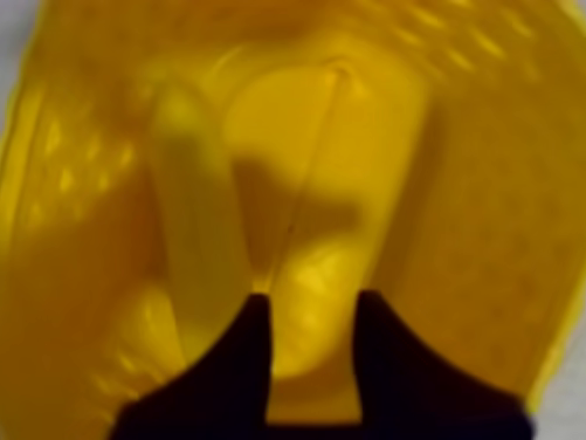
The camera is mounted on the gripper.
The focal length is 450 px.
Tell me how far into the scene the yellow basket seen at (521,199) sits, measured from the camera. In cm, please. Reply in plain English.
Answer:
The yellow basket seen at (521,199) appears at a camera distance of 16.1 cm.
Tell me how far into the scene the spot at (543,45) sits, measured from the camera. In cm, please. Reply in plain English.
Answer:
The spot at (543,45) appears at a camera distance of 13.5 cm.
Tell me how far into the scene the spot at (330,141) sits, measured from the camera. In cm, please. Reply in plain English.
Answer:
The spot at (330,141) appears at a camera distance of 21.7 cm.
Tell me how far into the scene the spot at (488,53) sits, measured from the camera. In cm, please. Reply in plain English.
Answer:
The spot at (488,53) appears at a camera distance of 16.1 cm.
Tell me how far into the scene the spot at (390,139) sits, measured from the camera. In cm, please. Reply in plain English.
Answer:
The spot at (390,139) appears at a camera distance of 21.6 cm.
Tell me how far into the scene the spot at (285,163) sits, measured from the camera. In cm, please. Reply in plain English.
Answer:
The spot at (285,163) appears at a camera distance of 21.8 cm.
